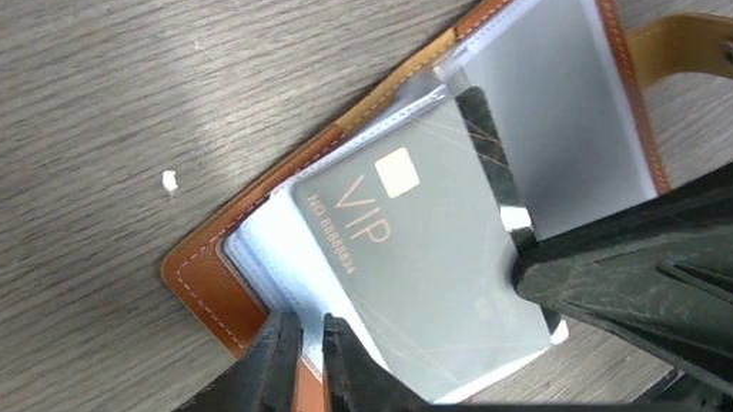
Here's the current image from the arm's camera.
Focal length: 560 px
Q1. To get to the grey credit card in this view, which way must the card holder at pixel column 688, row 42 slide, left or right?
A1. Left

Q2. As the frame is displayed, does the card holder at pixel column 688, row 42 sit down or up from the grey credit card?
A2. Up

